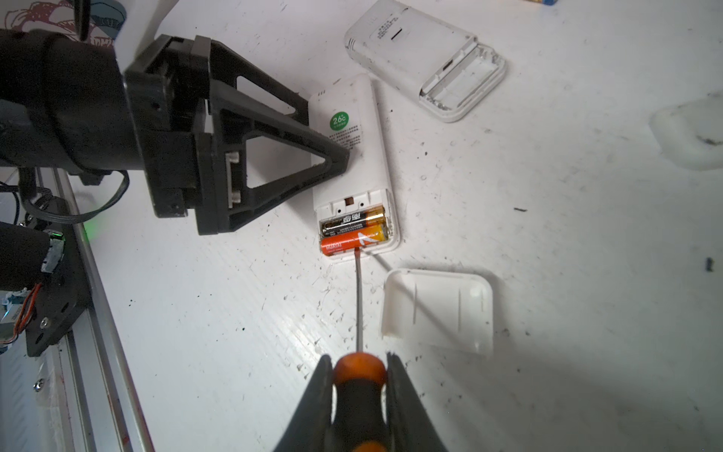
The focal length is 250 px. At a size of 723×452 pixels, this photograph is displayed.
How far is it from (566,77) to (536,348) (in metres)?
0.149

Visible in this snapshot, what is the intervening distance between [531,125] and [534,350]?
0.386 feet

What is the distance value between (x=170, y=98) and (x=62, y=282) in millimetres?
293

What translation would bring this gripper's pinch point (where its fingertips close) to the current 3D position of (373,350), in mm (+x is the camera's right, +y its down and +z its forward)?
(9, 18, 50)

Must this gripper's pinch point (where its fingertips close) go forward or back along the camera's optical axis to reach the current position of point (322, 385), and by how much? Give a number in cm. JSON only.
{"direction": "back", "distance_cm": 1.9}

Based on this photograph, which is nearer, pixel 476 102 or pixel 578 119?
pixel 578 119

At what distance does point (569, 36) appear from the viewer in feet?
0.533

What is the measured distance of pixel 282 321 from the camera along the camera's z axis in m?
0.170

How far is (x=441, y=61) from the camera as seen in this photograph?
0.562 feet

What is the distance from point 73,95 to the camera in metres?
0.112

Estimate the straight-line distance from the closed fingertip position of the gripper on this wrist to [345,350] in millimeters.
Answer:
60

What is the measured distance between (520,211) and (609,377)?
77 mm

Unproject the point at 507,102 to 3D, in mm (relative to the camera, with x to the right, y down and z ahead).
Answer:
(94, -72, 163)

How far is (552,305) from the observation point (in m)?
0.122

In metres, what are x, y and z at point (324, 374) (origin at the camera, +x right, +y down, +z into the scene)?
(-0.011, 0.045, 0.081)

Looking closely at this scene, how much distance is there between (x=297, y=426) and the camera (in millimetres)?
63

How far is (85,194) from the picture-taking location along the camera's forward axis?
1.075 ft

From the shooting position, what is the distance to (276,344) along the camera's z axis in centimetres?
16.7

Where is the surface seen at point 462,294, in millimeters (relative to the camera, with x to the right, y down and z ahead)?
(52, 35, 130)

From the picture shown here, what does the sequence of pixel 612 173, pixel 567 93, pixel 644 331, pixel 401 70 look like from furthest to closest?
pixel 401 70 → pixel 567 93 → pixel 612 173 → pixel 644 331

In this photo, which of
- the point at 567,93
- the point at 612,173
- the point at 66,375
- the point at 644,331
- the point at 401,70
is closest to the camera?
the point at 644,331

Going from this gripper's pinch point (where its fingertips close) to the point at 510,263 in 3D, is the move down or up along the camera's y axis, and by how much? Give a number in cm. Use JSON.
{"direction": "up", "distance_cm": 3.0}

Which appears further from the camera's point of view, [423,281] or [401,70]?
[401,70]

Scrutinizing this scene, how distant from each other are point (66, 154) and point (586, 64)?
283 millimetres

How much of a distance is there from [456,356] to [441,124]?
0.136 m

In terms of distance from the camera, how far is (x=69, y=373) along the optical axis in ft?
0.746
